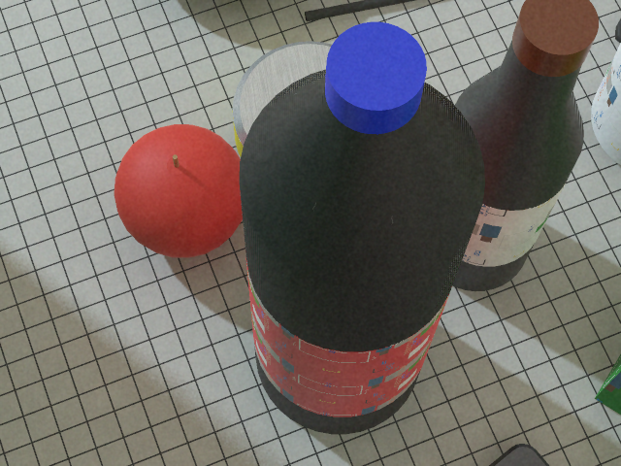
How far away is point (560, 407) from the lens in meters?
0.650

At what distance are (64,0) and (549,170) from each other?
337 millimetres

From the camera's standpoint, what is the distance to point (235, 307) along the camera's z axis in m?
0.668

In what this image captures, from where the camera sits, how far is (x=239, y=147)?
683 millimetres

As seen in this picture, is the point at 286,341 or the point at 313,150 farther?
the point at 286,341

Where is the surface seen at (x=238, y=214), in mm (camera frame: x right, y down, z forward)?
(-38, -10, 644)

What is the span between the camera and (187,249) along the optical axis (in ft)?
2.099

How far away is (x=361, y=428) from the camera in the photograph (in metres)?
0.637

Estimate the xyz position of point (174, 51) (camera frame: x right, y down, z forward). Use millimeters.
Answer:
(-80, -106, 724)

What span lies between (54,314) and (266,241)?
0.266 meters

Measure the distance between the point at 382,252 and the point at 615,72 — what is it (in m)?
0.288

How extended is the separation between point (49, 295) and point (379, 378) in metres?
0.212

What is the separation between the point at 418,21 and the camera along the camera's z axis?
2.408 feet

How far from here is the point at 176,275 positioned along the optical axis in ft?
2.210

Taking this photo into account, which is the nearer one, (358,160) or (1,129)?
(358,160)

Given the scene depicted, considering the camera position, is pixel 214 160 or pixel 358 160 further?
pixel 214 160

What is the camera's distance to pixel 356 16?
0.734 meters

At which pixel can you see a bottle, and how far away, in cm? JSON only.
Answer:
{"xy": [355, 228], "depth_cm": 40.9}
